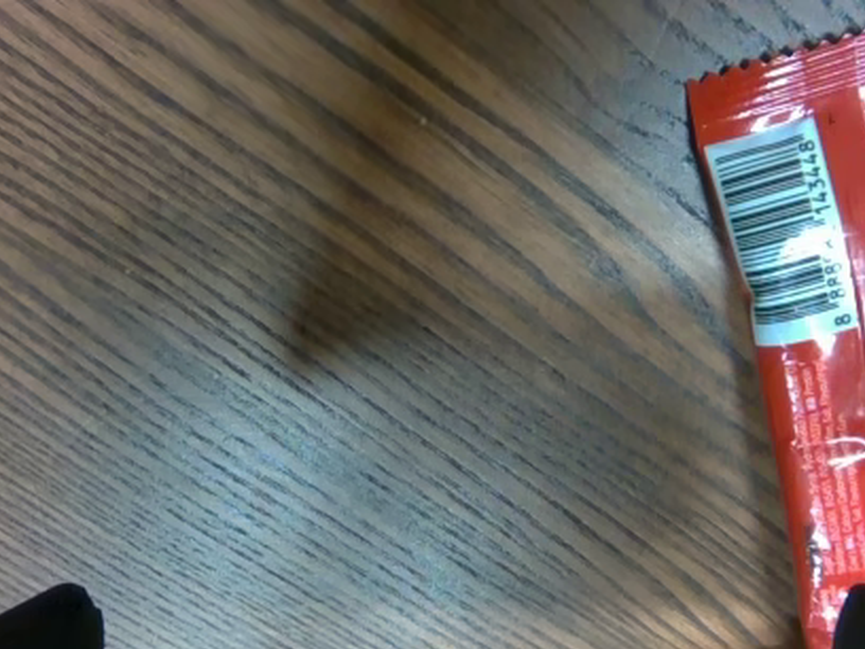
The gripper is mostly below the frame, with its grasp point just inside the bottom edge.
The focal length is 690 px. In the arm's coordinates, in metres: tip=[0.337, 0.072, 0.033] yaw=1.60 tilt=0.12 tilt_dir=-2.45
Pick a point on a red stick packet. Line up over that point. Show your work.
Red stick packet: at (819, 117)
Going straight down, the gripper lands at: (468, 481)
Offset right in the picture: about 0.051 m
Offset up in the picture: about 0.068 m
Picture right, in the arm's axes = (cos(yaw), sin(yaw)) = (cos(1.60), sin(1.60)) = (-0.029, 1.000)
Picture up, in the arm's axes = (-sin(yaw), cos(yaw)) = (-1.000, -0.029)
Move = offset right * picture right + offset up * picture up = 0.051 * (-0.029, 1.000) + 0.068 * (-1.000, -0.029) = (-0.069, 0.049) m
Goal = tip + move = (0.337, 0.072) + (-0.069, 0.049) = (0.268, 0.121) m
Length of the move = sqrt((-0.069)^2 + 0.049^2) = 0.085 m
Lined up already (within 0.02 m)? 0.085 >= 0.02, so no
